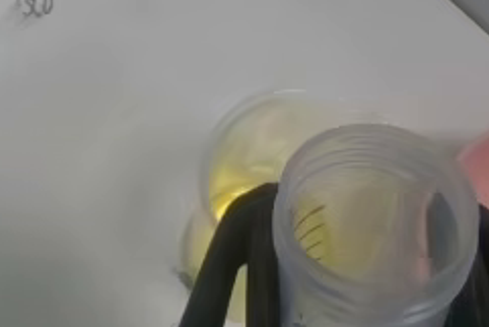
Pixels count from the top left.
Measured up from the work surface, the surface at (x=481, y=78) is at 0.0 cm.
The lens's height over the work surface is 33.1 cm.
